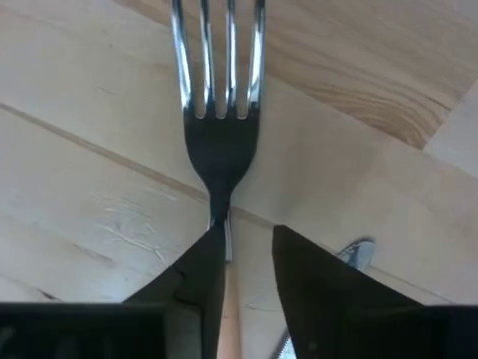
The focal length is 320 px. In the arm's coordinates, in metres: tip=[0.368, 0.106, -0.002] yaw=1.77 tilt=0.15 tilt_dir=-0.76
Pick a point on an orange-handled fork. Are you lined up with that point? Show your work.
Orange-handled fork: at (222, 150)
Spot straight below the gripper: (249, 230)
Error right in the image ≈ -0.009 m
Error up in the image ≈ 0.029 m
Image right, in the arm's axes = (cos(yaw), sin(yaw)) = (cos(1.77), sin(1.77)) = (-0.198, 0.980)
Image up, in the arm's axes = (-sin(yaw), cos(yaw)) = (-0.980, -0.198)
Move = error right × image right + error up × image up = -0.009 × (-0.198, 0.980) + 0.029 × (-0.980, -0.198) = (-0.027, -0.015) m
New position = tip + move = (0.368, 0.106) + (-0.027, -0.015) = (0.341, 0.091) m
Length of the move = √((-0.027)² + (-0.015)²) = 0.031 m
Lined up (within 0.02 m)? 0.031 ≥ 0.02, so no
